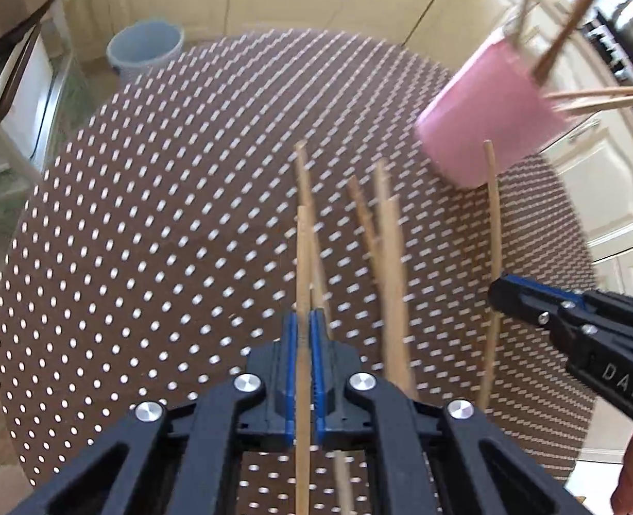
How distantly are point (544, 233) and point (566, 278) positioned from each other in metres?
0.058

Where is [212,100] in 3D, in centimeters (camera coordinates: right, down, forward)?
(-7.0, -10.5, 18.7)

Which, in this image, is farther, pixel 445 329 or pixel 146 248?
pixel 445 329

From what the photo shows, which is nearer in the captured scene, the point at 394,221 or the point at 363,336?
the point at 363,336

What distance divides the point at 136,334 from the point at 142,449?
0.108 meters

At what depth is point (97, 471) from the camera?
43mm

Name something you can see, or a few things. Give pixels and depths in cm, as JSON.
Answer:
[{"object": "pale blue bin", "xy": [146, 48], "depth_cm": 75.5}]

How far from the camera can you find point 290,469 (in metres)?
0.147

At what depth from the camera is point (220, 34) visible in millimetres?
943

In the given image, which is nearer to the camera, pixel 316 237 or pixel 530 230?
pixel 316 237

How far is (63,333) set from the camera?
0.419 ft

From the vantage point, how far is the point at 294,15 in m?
0.949

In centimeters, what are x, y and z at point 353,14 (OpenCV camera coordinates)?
(16.7, -98.1, 100.4)

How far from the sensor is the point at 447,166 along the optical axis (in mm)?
224

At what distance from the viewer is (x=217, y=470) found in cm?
4.9

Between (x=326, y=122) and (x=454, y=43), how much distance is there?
4.060ft

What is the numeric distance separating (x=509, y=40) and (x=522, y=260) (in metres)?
0.180

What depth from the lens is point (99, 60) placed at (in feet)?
2.598
